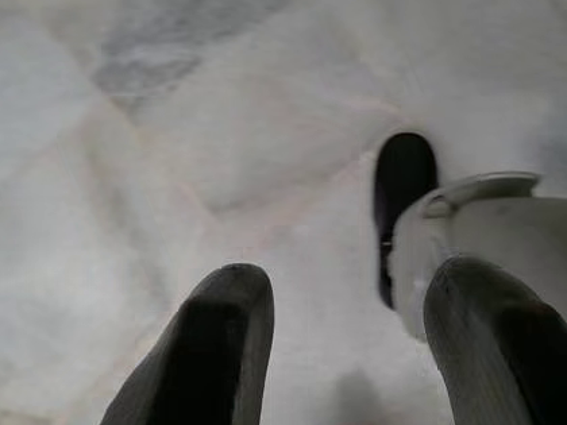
What is the Euclidean distance between point (257, 33) and the pale marble floor at (80, 126)? Roughly is fine.
around 24 cm

Tell me how far into the scene point (257, 33) sits, measured from the camera. Roughly is fine.
around 63 cm

So is the pale marble floor at (80, 126) further from the camera than 40 cm, would you say? (Y/N)
Y

What's the camera depth reading for point (164, 53)? Roughly is fine.
around 65 cm

From the camera, how far is point (245, 158)? Roughly is fine.
around 65 cm

